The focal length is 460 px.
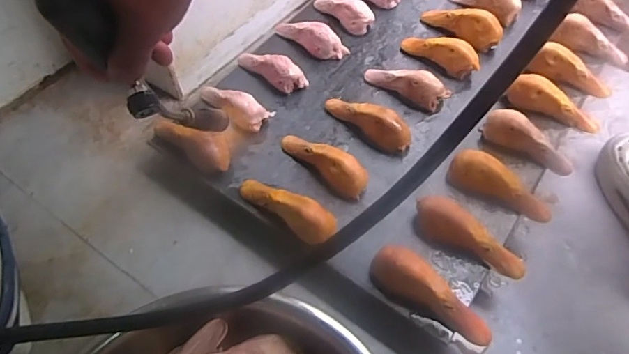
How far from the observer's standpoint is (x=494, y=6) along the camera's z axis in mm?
807

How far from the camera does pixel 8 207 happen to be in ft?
2.385

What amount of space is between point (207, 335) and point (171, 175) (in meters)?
0.302

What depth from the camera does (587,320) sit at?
1.899ft

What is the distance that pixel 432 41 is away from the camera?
0.742 metres

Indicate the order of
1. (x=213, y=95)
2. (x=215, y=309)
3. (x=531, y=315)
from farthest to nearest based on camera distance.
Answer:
(x=213, y=95) > (x=531, y=315) > (x=215, y=309)

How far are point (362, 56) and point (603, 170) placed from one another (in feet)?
1.372

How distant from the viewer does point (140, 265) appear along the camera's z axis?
655 mm

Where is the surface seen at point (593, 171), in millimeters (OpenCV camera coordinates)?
(421, -9, 689)

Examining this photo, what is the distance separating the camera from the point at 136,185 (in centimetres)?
72.9

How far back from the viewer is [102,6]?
0.271 m

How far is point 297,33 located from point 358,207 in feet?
1.179

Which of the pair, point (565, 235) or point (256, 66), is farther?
point (256, 66)

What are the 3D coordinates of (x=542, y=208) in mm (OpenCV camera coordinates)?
(297, 41, 594)

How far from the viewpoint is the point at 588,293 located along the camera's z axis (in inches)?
23.66

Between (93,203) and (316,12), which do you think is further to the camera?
(316,12)

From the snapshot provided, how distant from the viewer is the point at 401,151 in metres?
0.656

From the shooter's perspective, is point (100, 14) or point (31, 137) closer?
point (100, 14)

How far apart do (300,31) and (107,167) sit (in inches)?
15.54

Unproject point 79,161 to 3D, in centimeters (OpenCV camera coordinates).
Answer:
(-39.8, -2.7, 77.5)

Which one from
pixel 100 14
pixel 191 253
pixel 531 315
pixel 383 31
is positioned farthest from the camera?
pixel 383 31

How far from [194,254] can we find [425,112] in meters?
0.405

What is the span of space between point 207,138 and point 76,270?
270 mm
